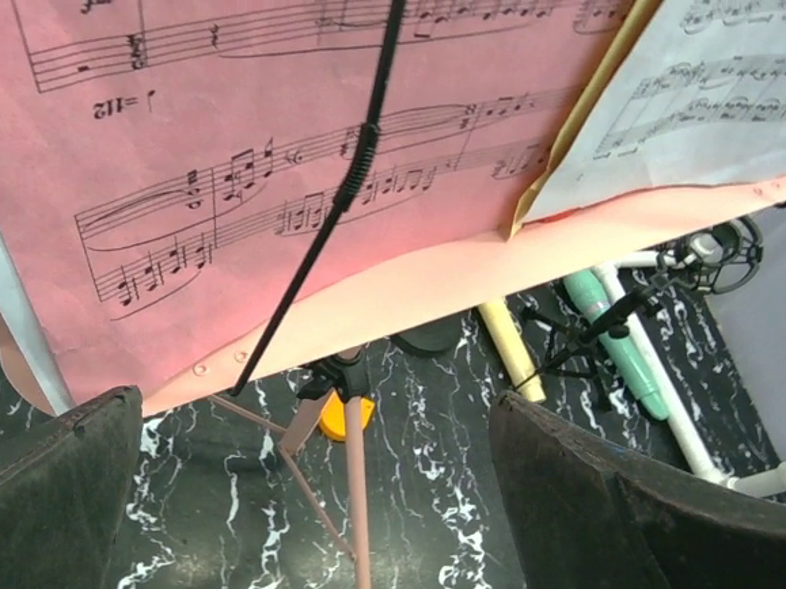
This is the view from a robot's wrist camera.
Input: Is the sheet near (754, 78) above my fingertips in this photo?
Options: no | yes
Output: yes
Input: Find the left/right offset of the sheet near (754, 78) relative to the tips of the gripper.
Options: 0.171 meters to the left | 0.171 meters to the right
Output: 0.171 meters to the right
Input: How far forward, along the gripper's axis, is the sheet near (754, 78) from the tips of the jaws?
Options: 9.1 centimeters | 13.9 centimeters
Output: 13.9 centimeters
